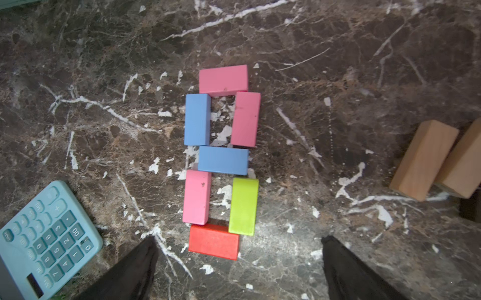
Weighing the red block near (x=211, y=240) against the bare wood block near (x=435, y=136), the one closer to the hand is the red block.
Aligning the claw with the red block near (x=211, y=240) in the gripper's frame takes 3.4 cm left and 9.3 cm down.
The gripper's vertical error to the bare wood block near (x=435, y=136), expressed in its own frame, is 2.4 cm up.
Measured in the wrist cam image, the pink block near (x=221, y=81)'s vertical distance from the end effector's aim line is 6.6 cm up.
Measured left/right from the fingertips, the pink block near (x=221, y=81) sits 2.3 cm left.
